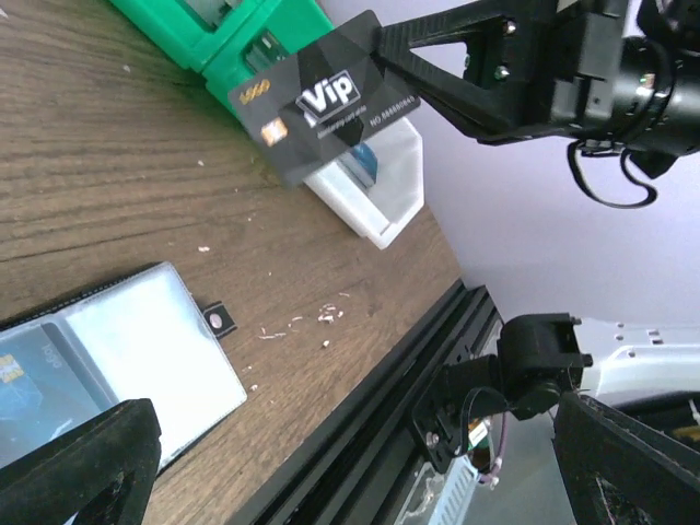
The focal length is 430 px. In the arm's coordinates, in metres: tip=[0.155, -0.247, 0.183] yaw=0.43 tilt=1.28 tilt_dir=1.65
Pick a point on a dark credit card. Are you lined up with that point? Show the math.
Dark credit card: pixel (324, 98)
Going straight down, the gripper lands at: (51, 514)
Offset right in the picture ≈ 0.003 m
Offset up in the picture ≈ 0.165 m
Picture right, in the arm's axes = (cos(yaw), sin(yaw)) = (cos(0.43), sin(0.43)) = (0.909, 0.417)
Picture up, in the arm's axes = (-sin(yaw), cos(yaw)) = (-0.417, 0.909)
Move = offset right · picture right + offset up · picture up = 0.003 · (0.909, 0.417) + 0.165 · (-0.417, 0.909) = (-0.066, 0.151) m
New position = tip + move = (0.155, -0.247) + (-0.066, 0.151) = (0.089, -0.096) m
Distance to move = √((-0.066)² + 0.151²) = 0.165 m
Lined up (within 0.02 m)? 0.165 ≥ 0.02, so no
